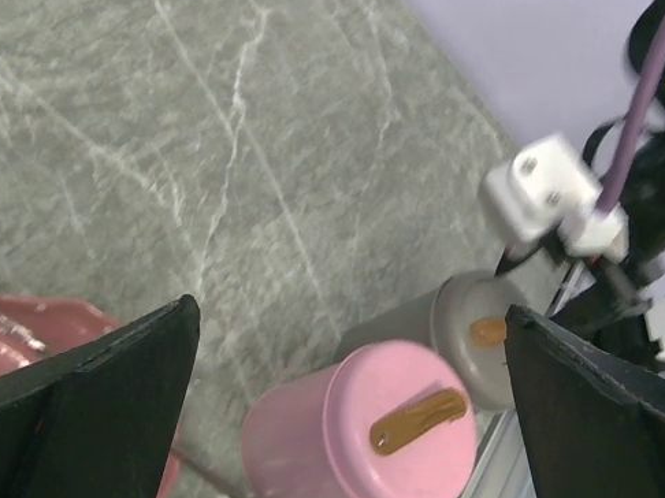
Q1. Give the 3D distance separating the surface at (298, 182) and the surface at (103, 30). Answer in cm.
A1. Roughly 22.6 centimeters

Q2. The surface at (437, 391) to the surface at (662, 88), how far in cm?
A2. Roughly 21.5 centimeters

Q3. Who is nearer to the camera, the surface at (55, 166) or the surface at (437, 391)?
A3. The surface at (437, 391)

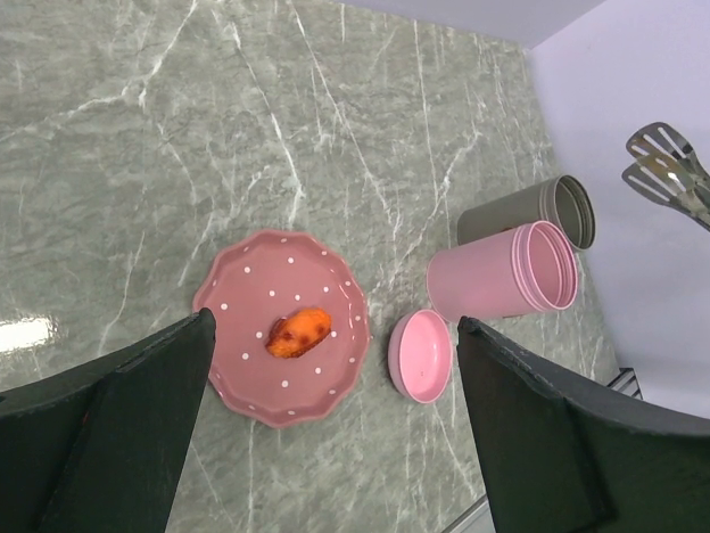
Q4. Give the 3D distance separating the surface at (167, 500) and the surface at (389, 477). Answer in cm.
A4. Roughly 44.2 centimeters

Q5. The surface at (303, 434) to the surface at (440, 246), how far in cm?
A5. Roughly 32.5 centimeters

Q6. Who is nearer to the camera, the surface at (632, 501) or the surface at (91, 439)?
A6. The surface at (632, 501)

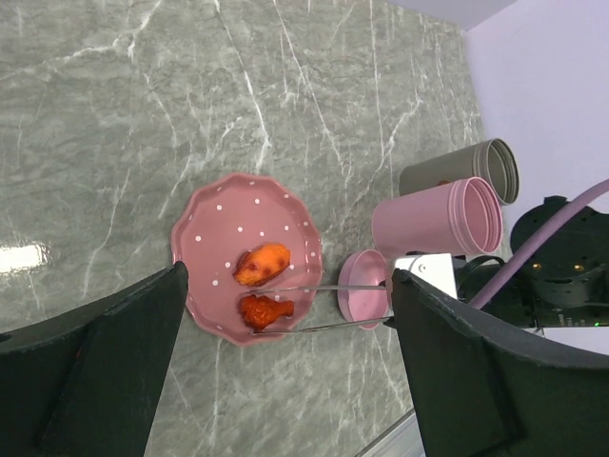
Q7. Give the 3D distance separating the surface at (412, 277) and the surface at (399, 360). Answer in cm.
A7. Roughly 50.3 centimeters

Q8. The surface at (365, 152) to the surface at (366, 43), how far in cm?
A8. Roughly 20.7 centimeters

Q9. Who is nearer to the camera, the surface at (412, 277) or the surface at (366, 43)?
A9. The surface at (412, 277)

